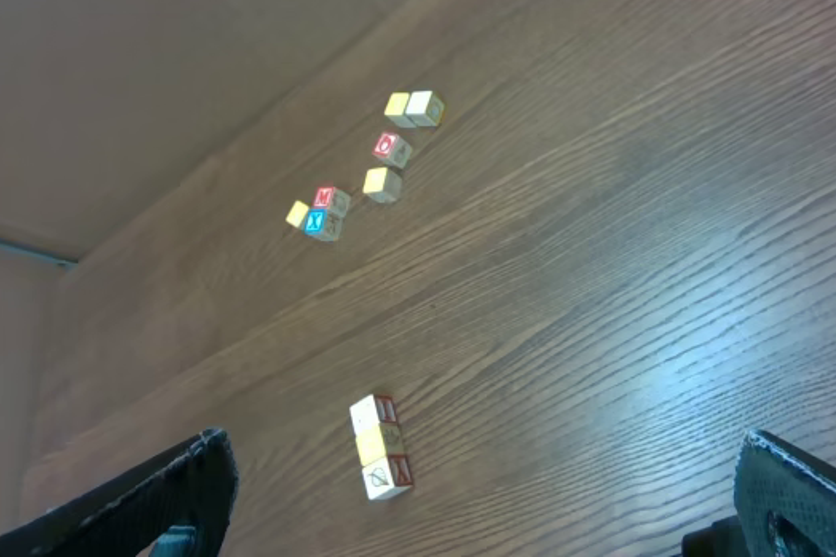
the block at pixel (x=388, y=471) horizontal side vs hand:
left
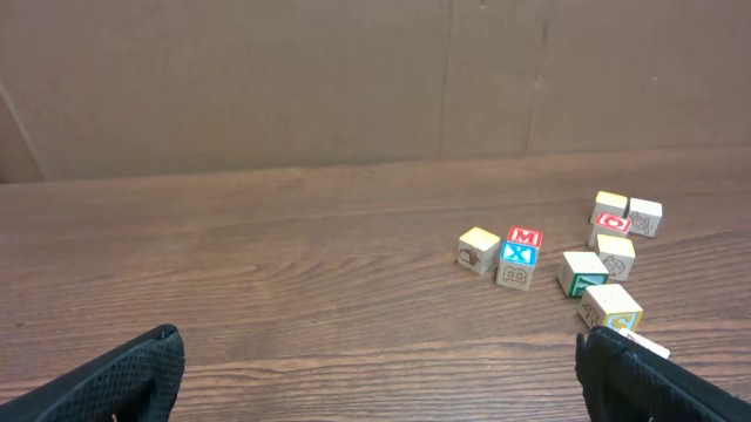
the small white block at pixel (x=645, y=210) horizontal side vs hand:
right
